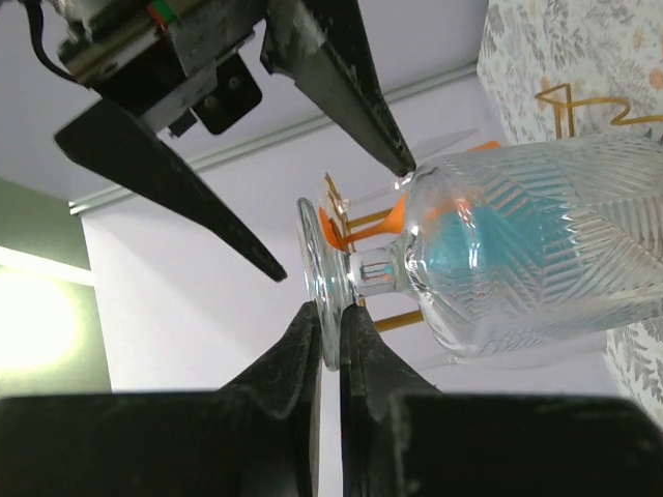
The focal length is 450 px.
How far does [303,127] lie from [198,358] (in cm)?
53.1

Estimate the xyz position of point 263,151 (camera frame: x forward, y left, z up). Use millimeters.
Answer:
(981, 148, 211)

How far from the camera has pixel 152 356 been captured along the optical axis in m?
0.942

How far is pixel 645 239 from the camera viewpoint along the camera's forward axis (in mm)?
122

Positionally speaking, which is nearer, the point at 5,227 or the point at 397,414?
the point at 397,414

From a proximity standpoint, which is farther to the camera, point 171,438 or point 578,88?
point 578,88

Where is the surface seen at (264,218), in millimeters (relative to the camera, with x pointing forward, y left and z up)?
(948, 140, 62)

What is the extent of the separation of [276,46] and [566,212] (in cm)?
12.6

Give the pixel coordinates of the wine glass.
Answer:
(557, 249)

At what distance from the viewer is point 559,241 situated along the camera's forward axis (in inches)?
4.63

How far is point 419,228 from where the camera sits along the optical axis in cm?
13.2

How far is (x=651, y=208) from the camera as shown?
0.123 metres

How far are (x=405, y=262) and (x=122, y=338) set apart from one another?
3.198 ft

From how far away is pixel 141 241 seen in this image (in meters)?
1.004

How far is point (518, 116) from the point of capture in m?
0.766

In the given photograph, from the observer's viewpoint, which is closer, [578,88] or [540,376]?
[578,88]

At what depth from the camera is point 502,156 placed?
0.428 ft

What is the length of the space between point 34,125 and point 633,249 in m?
0.901
